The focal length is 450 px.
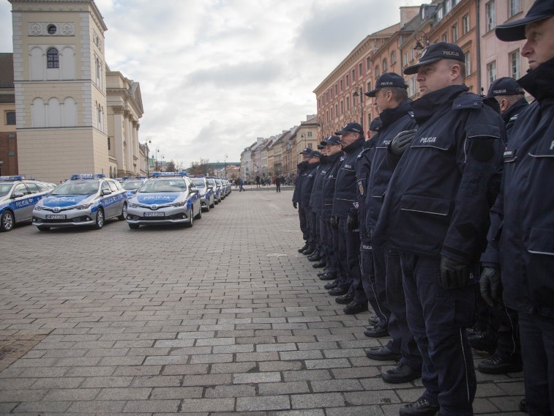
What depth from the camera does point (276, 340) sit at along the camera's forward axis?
4.37 meters

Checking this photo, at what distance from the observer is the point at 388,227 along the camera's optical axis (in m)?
3.03

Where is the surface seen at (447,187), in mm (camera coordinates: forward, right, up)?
(2758, 1034, 126)

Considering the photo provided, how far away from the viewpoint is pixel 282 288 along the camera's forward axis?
21.6 feet

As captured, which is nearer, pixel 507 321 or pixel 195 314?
pixel 507 321

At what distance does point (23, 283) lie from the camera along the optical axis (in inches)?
274

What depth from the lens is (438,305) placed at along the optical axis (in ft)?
8.91

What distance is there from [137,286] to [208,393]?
379cm

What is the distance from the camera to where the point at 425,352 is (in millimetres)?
2991

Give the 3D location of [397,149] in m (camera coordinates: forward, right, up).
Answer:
(3.32, 0.88, 0.43)

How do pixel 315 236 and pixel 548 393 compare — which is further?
pixel 315 236

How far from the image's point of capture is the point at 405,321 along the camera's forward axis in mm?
3698

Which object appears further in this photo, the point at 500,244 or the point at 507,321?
the point at 507,321

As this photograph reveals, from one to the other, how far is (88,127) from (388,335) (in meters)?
51.5

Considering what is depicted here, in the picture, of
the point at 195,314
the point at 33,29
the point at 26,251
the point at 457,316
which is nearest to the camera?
the point at 457,316

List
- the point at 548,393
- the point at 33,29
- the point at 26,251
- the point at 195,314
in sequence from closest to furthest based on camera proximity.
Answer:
1. the point at 548,393
2. the point at 195,314
3. the point at 26,251
4. the point at 33,29

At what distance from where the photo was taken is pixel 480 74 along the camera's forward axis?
30.4 metres

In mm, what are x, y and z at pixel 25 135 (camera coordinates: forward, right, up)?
(49373, -27310, 7842)

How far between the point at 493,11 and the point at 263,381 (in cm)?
3146

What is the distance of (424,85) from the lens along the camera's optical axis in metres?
3.10

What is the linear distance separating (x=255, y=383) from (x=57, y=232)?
12815 mm

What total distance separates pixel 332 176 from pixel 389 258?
10.1 ft

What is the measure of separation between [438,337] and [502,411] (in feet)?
2.69
